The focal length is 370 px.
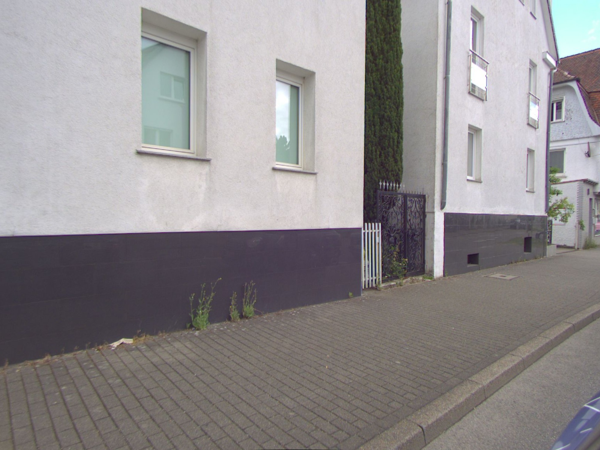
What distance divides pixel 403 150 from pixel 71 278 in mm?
7577

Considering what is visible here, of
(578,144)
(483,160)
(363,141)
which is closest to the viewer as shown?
(363,141)

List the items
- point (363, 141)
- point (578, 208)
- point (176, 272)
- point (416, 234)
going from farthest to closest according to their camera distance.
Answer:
point (578, 208) → point (416, 234) → point (363, 141) → point (176, 272)

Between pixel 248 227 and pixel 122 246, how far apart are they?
61.7 inches

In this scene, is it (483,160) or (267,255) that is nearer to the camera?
(267,255)

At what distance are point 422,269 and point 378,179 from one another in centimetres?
233

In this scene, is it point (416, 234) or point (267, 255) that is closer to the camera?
point (267, 255)

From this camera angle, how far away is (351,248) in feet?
20.7

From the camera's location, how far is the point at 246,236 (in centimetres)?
488

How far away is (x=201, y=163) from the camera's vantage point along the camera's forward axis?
444 centimetres

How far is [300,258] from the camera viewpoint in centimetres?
553

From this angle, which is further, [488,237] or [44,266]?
[488,237]

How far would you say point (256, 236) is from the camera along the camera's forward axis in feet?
16.3

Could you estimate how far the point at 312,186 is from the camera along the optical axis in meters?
5.70

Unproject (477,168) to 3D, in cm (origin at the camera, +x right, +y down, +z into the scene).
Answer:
(483, -149, 1017)

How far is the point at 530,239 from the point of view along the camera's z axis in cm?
1330

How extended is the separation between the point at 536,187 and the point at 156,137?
44.1 feet

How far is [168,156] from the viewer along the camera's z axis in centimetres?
419

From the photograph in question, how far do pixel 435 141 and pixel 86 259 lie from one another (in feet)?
24.2

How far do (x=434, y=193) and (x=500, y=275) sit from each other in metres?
2.72

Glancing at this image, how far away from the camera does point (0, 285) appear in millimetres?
3179

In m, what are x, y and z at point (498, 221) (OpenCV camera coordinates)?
(5.78, -0.11, 10.87)

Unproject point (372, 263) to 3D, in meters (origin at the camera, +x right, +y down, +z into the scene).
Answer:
(1.37, 0.70, 7.05)
